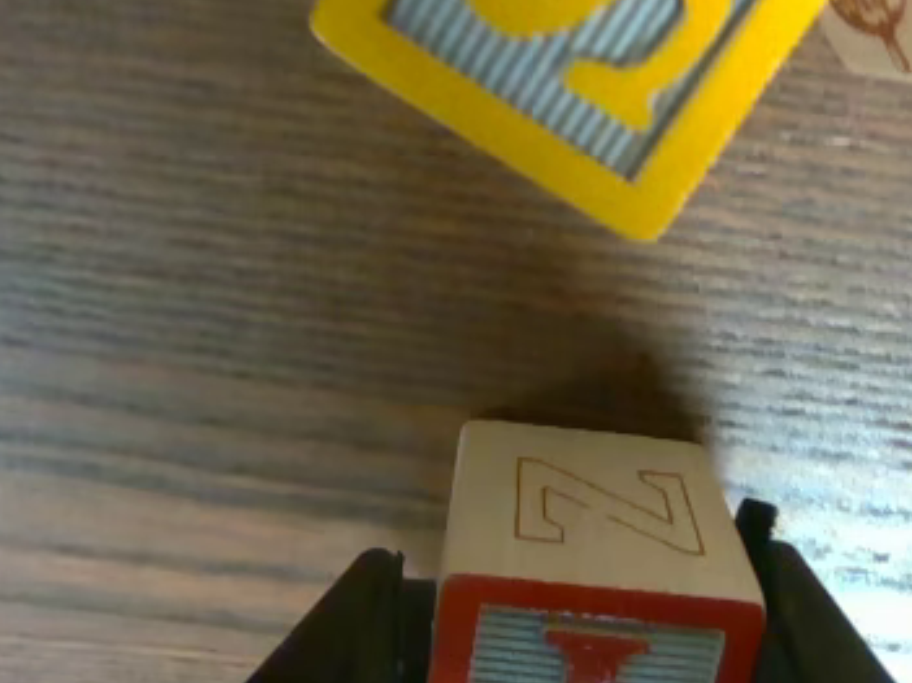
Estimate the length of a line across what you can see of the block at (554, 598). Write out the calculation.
Actual size ≈ 2.8 cm
Endpoints: (440, 587), (761, 620)
Apparent size = √((761 - 440)² + (620 - 587)²) = 323 px
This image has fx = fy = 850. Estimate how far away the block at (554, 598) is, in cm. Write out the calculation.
Depth = focal length × actual size / apparent size = 850 × 2.8 / 323 = 7.4 cm
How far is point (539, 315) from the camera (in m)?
0.100
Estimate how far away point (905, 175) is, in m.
0.095
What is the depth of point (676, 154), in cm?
6.3
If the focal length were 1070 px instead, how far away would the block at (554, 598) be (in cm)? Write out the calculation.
Depth = focal length × actual size / apparent size = 1070 × 2.8 / 323 = 9.3 cm
